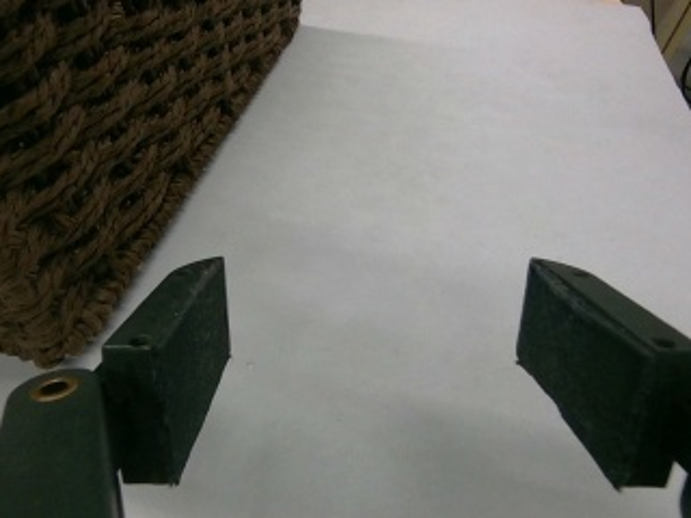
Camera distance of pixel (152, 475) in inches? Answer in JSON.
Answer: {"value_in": 2.7}
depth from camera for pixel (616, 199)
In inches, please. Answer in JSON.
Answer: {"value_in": 7.9}
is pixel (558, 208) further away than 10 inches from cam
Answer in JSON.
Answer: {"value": false}
